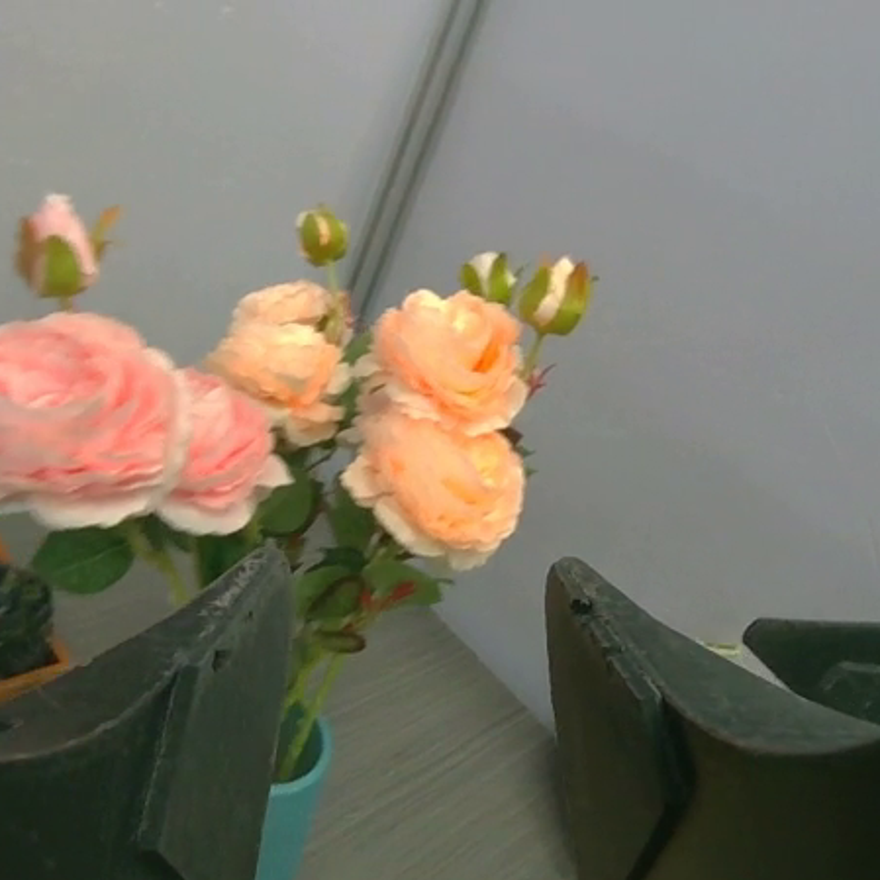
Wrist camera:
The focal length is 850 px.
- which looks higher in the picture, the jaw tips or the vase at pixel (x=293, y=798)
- The jaw tips.
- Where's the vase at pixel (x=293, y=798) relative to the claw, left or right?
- Left.
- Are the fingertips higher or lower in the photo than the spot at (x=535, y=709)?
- Higher.
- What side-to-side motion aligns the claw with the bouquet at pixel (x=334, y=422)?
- Left 4.3 cm.
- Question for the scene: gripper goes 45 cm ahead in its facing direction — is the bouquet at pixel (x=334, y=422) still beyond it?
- No.
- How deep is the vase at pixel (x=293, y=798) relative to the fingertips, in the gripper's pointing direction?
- 6.2 cm.
